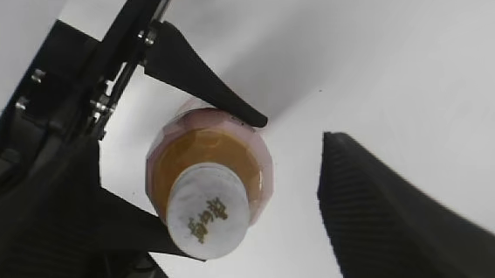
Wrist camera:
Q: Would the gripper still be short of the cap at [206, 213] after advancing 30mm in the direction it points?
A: no
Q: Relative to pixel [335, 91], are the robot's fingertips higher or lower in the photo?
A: lower
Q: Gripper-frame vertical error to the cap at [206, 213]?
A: 31mm down
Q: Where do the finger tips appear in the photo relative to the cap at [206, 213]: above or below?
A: above
